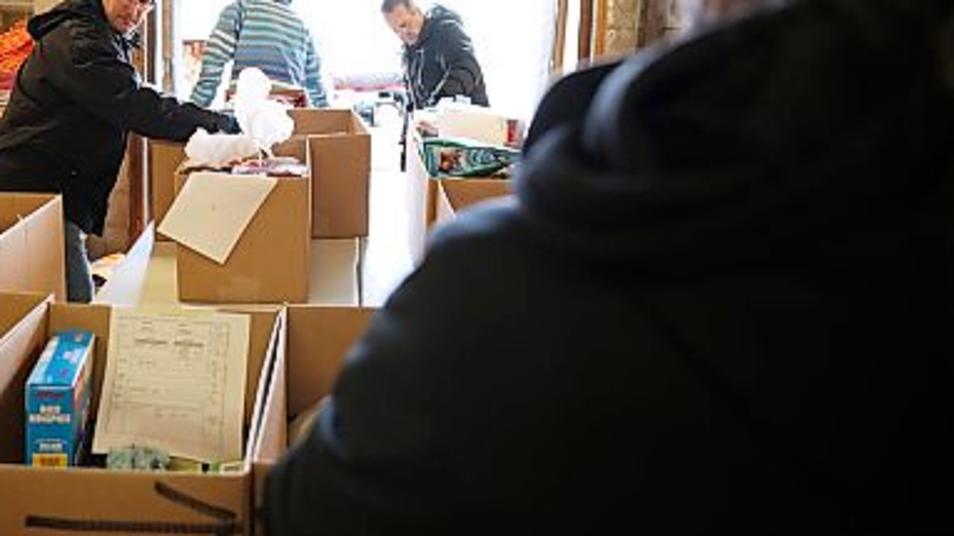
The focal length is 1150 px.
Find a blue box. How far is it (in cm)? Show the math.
Location: (58, 400)
Edge pixels: (48, 464), (73, 330)
Apparent size = sqrt((73 - 48)^2 + (464 - 330)^2) = 136 px
Physical size ≈ 17.4 cm
Depth = focal length * physical size / apparent size = 1150 * 17.4 / 136 = 147.1 cm
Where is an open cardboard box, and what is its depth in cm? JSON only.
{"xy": [58, 504], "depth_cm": 123.1}
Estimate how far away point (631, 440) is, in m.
0.81
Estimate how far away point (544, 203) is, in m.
0.82
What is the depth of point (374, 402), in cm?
86.1
